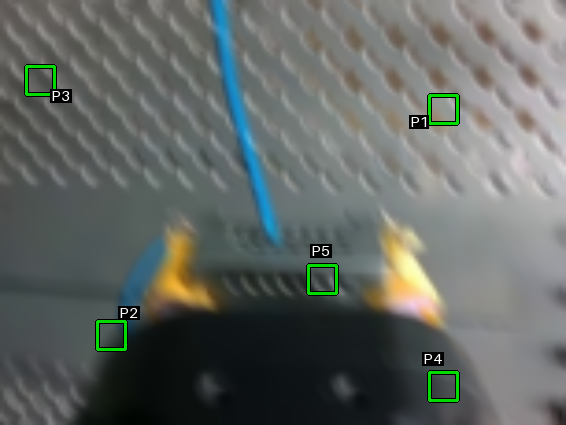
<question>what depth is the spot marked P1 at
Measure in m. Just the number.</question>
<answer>0.259</answer>
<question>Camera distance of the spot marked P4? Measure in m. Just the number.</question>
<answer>0.075</answer>
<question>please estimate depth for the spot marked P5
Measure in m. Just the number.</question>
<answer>0.115</answer>
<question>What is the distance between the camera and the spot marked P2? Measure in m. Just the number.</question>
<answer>0.328</answer>
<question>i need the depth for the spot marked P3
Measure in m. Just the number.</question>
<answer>0.308</answer>
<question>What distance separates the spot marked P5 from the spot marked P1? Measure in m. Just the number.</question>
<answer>0.171</answer>
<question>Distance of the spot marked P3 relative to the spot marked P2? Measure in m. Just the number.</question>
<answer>0.153</answer>
